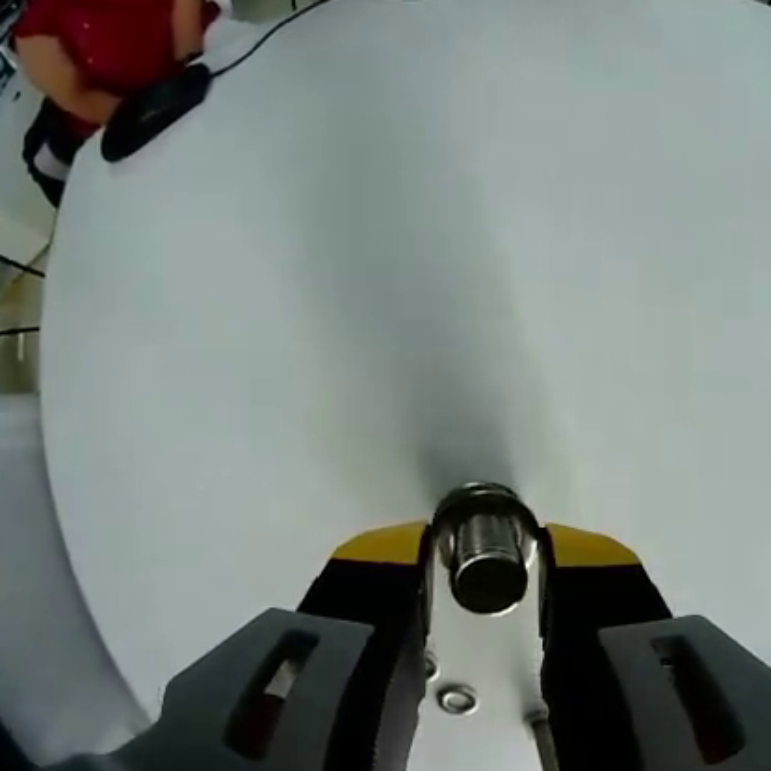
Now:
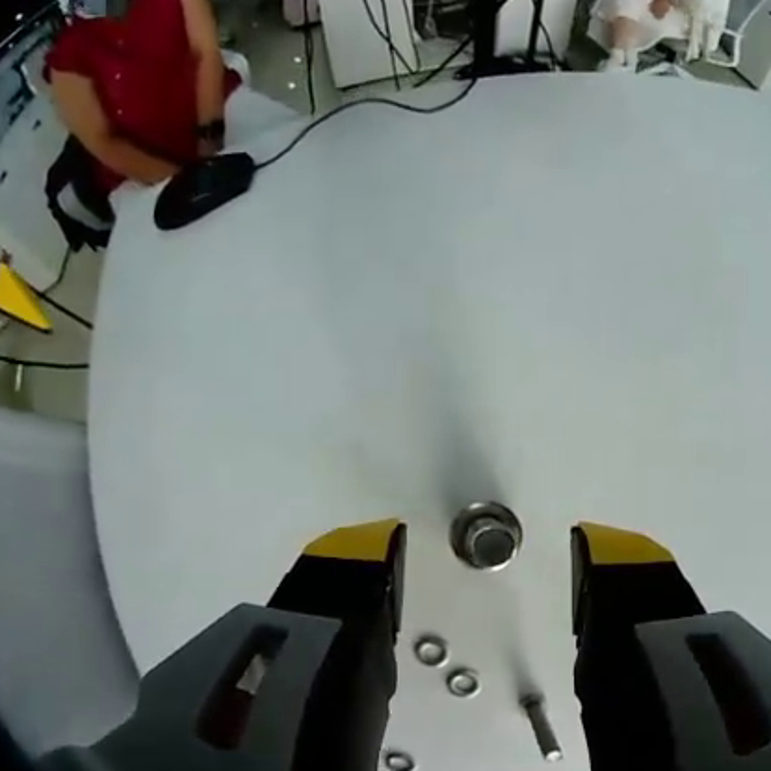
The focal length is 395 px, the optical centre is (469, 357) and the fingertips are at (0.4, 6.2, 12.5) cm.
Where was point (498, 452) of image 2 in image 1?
[503, 416]
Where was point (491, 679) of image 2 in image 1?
[491, 694]
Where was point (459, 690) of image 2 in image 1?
[452, 707]
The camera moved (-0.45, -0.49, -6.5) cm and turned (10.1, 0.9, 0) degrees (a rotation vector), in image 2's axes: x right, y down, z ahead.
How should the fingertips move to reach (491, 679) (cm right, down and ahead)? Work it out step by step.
In image 1: (491, 694)
Lens distortion: too large to triangulate
Depth ≈ 16.9 cm
Right of the camera ≈ 1.3 cm
Down from the camera ≈ 18.3 cm
From the fingertips = (right, down, depth) − fingertips = (1.3, 18.3, 16.9) − (0.4, 6.2, 12.5) = (0.9, 12.1, 4.4) cm
Between the fingers? no
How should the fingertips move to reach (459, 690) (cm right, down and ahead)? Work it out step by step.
In image 1: (452, 707)
Lens distortion: too large to triangulate
Depth ≈ 16.5 cm
Right of the camera ≈ -0.6 cm
Down from the camera ≈ 18.9 cm
From the fingertips = (right, down, depth) − fingertips = (-0.6, 18.9, 16.5) − (0.4, 6.2, 12.5) = (-1.0, 12.7, 4.0) cm
Between the fingers? no
